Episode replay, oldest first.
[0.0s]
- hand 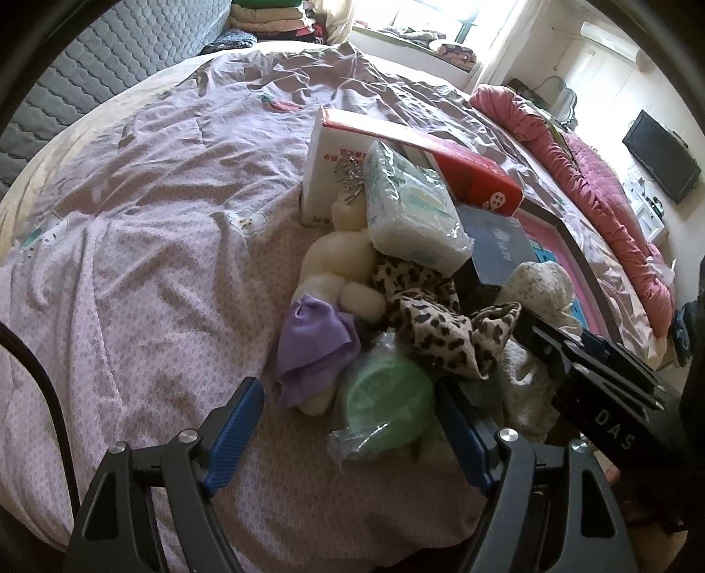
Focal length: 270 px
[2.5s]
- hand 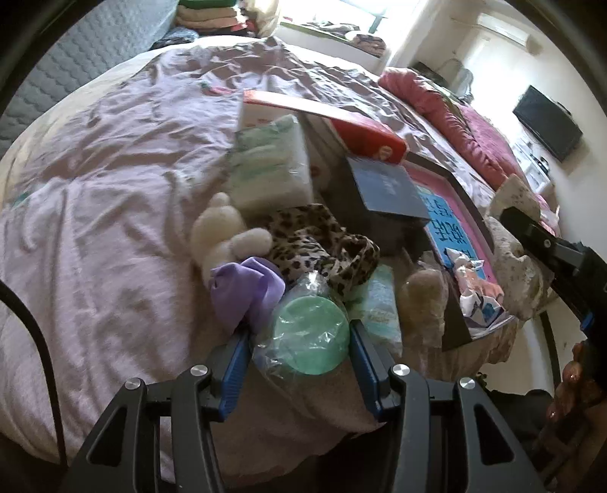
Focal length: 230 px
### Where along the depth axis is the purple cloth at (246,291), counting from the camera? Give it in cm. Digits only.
10.0

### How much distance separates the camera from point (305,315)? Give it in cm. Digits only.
10.3

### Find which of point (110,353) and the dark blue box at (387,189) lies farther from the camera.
dark blue box at (387,189)

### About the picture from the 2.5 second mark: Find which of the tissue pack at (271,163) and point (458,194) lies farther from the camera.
point (458,194)

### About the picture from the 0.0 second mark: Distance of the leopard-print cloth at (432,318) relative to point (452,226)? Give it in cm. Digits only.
5.7

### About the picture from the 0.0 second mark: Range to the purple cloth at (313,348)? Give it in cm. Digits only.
10.3

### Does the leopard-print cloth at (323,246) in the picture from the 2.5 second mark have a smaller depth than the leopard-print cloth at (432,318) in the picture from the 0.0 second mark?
nope

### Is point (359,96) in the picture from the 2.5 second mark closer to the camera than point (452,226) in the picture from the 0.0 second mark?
nope

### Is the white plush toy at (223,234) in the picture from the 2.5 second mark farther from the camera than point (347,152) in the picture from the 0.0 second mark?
nope

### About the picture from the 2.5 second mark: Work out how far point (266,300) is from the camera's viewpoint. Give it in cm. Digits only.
10.2

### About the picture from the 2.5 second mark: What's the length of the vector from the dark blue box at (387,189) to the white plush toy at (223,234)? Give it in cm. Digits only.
14.0

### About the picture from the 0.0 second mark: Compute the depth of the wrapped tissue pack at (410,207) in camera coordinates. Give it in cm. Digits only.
11.2

